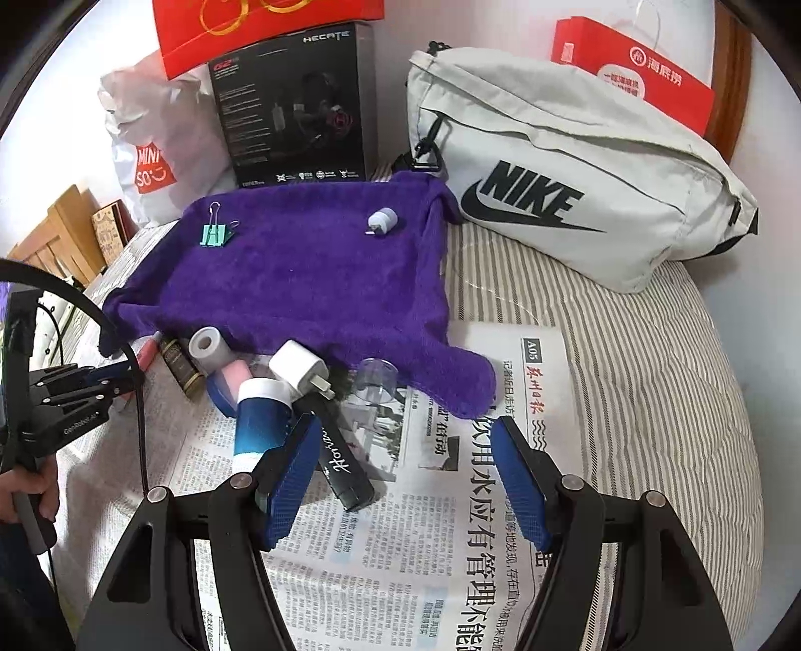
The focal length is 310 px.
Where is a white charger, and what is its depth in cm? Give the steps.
Position in the image: (293, 364)
Endpoints: (291, 387), (321, 359)
Apparent span = sqrt((321 - 291)^2 + (387 - 359)^2) = 41 px
Actual span: about 2.6 cm
Distance = focal length * actual span / apparent span = 310 * 2.6 / 41 = 19.7 cm
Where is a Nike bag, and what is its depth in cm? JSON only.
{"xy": [549, 156], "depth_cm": 21.2}
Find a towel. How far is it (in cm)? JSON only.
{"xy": [299, 272], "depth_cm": 26.8}
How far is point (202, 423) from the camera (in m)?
0.18
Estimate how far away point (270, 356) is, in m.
0.22
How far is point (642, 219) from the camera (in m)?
0.19
